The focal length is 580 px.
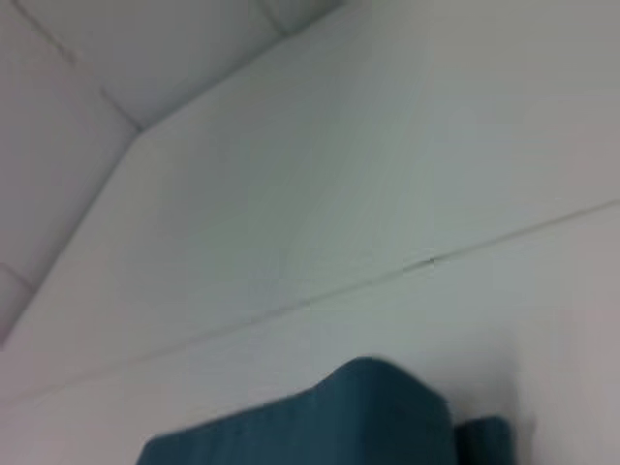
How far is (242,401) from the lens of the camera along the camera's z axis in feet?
1.37

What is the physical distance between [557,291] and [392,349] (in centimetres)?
10.2

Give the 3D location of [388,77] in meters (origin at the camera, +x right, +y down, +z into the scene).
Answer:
(0.077, -0.164, 0.614)

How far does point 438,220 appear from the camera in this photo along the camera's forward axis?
0.41m

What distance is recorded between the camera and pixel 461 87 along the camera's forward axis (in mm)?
509

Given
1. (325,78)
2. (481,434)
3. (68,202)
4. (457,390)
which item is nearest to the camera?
(481,434)

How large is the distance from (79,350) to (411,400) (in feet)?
1.64

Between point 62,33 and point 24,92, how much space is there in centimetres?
12.5

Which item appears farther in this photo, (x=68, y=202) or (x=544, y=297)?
(x=68, y=202)

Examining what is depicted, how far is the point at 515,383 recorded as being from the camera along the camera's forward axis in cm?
29.3

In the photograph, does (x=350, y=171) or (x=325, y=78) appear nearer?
(x=350, y=171)

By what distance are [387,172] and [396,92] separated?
4.91 inches

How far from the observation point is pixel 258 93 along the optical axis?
2.801 ft

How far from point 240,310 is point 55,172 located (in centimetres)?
65.9

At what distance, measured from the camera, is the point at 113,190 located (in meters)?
1.01

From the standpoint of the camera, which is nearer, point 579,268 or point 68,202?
point 579,268

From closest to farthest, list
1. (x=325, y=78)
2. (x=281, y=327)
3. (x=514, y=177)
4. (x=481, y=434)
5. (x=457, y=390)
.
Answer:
(x=481, y=434), (x=457, y=390), (x=514, y=177), (x=281, y=327), (x=325, y=78)

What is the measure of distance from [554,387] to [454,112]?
274 millimetres

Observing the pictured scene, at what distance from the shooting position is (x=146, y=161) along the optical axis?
99.4 cm

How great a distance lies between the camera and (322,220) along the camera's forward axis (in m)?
0.51

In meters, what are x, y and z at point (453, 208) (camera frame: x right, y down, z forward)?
(0.097, -0.019, 0.411)

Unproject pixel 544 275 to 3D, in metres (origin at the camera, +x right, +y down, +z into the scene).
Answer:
(0.126, 0.022, 0.325)

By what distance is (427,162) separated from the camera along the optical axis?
0.47 meters
